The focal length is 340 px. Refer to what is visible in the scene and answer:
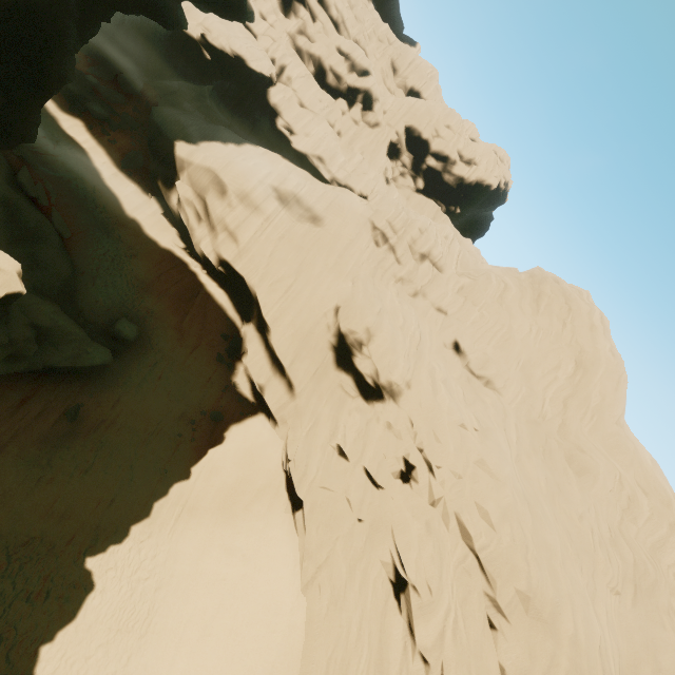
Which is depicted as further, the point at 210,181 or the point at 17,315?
the point at 210,181

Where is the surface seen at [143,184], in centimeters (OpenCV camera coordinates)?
(-1509, -1196, 2631)

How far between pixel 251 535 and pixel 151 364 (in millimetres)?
11038

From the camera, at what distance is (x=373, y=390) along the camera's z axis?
2273cm

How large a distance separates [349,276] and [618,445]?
21.9 m

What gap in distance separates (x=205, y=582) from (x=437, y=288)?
79.9 feet

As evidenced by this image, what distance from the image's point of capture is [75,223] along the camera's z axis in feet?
64.3

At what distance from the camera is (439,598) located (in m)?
15.5

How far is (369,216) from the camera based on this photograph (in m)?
27.3

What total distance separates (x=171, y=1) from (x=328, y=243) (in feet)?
49.0

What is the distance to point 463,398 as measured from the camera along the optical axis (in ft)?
74.5

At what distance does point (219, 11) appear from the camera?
1617 centimetres

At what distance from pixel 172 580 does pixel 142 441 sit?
6.68 meters

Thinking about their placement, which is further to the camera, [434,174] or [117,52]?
[434,174]

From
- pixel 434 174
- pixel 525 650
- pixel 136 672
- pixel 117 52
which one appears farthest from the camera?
pixel 434 174

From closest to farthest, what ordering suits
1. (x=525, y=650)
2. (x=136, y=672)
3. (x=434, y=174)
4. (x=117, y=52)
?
1. (x=136, y=672)
2. (x=525, y=650)
3. (x=117, y=52)
4. (x=434, y=174)

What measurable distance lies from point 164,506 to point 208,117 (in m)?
34.1

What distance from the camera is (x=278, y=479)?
1977cm

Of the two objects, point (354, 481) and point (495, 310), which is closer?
point (354, 481)

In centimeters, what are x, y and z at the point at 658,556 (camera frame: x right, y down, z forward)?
(1839, 1253, 1933)

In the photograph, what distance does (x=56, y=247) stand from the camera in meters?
17.2

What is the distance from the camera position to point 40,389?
14.5 meters

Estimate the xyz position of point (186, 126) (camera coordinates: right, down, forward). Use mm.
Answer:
(-12059, -16849, 26891)
